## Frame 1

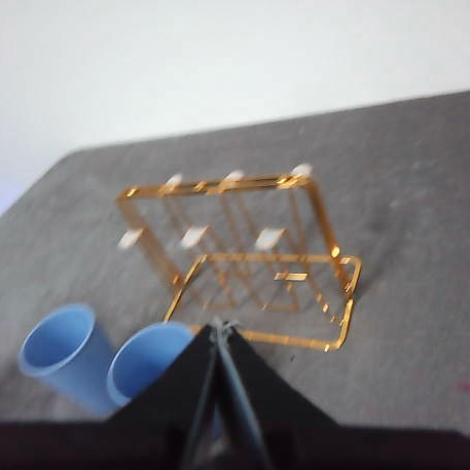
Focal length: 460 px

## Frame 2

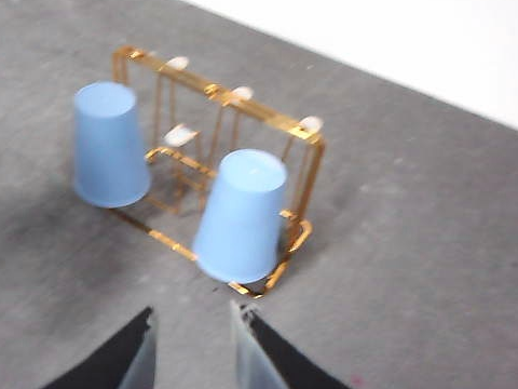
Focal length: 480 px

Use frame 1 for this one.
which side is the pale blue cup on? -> left
